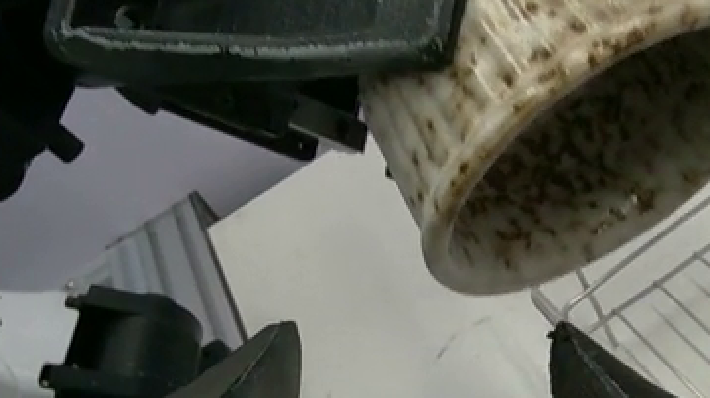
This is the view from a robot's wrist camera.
(1) In this shot from the gripper camera, is the speckled cup aligned to within 5 centimeters with the direction the gripper points?
Solution: Yes.
(2) Will moving the gripper forward by 5 centimeters overshoot the speckled cup at the fingertips?
Solution: Yes.
